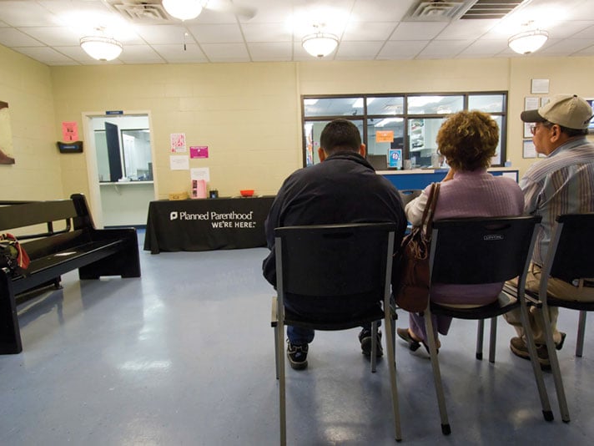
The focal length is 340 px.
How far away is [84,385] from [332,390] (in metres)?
1.26

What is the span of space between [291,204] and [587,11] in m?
5.17

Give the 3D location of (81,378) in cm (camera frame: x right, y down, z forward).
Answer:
(-114, 82, 180)

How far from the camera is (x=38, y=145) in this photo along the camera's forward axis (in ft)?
17.5

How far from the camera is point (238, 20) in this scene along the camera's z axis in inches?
165

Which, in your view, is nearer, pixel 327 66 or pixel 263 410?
pixel 263 410

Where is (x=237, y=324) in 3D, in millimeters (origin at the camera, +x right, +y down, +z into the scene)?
(-421, 719, 2391)

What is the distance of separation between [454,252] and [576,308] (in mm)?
677

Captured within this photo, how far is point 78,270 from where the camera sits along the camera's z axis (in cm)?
370

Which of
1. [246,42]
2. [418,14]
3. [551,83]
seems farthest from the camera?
[551,83]

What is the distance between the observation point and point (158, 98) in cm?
575

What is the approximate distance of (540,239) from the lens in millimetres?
1587

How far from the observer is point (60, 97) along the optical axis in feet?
18.7

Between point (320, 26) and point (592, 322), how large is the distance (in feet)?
13.9

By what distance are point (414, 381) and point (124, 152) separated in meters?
7.97

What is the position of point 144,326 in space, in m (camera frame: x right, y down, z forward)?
(-1.08, 0.74, 2.41)

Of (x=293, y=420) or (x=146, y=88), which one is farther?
(x=146, y=88)

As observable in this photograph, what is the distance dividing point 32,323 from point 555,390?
10.9ft

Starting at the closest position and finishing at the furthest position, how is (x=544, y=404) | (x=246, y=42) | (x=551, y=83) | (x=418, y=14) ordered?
(x=544, y=404) → (x=418, y=14) → (x=246, y=42) → (x=551, y=83)

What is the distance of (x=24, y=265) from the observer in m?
2.23

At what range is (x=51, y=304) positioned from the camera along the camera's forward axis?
2935 mm

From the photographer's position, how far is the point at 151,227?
4974 millimetres

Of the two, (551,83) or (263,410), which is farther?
(551,83)
